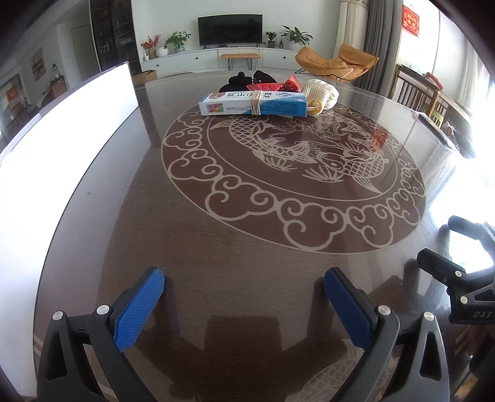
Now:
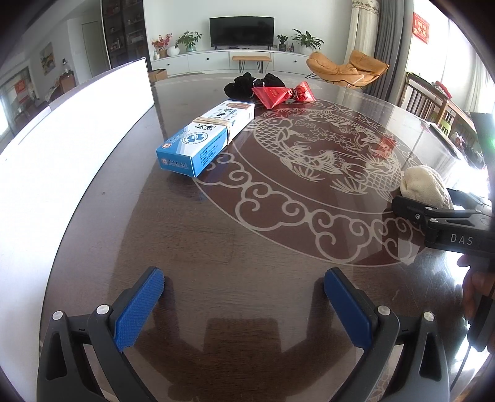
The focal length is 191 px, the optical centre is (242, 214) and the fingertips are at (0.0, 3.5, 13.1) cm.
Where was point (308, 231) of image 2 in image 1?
[276, 219]
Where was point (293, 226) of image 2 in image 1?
[260, 215]
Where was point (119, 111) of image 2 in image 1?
[105, 114]
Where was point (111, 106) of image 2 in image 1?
[97, 110]
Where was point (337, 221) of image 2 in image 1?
[308, 209]
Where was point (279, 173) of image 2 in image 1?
[251, 165]
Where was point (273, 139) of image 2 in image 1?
[247, 133]
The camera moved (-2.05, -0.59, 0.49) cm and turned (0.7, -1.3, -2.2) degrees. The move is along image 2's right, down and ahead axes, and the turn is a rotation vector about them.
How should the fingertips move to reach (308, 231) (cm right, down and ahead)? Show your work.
Same point in image 1: (276, 219)
Lens distortion: too large to triangulate
Depth by eye ~ 13.6 cm
Right of the camera ~ 4.9 cm
Down from the camera ~ 1.2 cm
Offset = (right, down, depth) - fingertips = (4.9, 1.2, 13.6) - (0.0, 3.5, 13.1) = (4.9, -2.3, 0.5) cm
Is that point where the fingertips would close? no
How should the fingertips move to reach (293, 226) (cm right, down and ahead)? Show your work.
Same point in image 1: (260, 215)
Lens distortion: small
Corrected for the turn = (260, 215) rotated by (-0.7, 1.3, 2.2) degrees = (264, 218)
Shift in x = 264 - 293 = -29 px
Pixels from centre = 264 - 242 = 22 px
Depth = (focal length * move right - pixels from centre * move ahead) / shift = (191 * (-2.05) - 22 * 0.49) / (-29) = (-391.55 - 10.78) / (-29) = -402.33 / (-29) = 13.9 cm
Right of the camera = (x - centre x) * depth / focal length = (293 - 242) * 13.9 / 191 = 3.7 cm
Down from the camera = (y - centre y) * depth / focal length = (226 - 214) * 13.9 / 191 = 0.9 cm
Offset = (right, down, depth) - fingertips = (3.7, 0.9, 13.9) - (0.0, 3.5, 13.1) = (3.7, -2.6, 0.8) cm
Is that point where the fingertips would close? no
